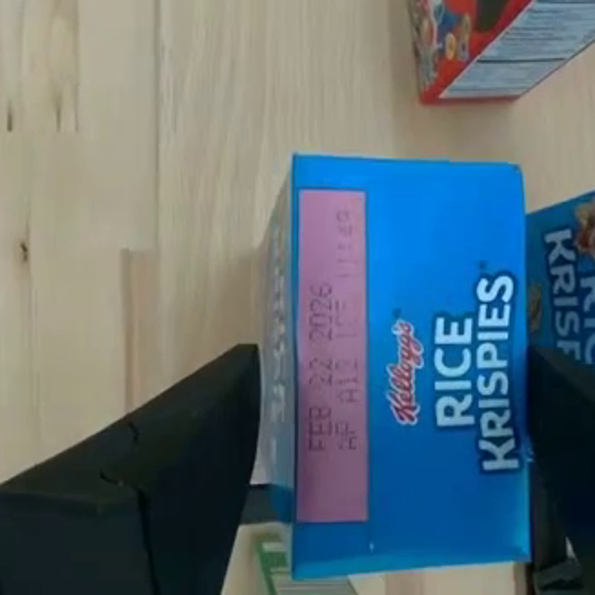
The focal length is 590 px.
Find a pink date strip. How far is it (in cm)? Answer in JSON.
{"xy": [330, 210], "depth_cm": 10.0}
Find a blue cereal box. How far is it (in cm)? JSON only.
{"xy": [395, 248], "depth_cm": 10.0}
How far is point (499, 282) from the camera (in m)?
0.10
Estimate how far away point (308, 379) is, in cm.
9.6
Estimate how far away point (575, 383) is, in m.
0.09
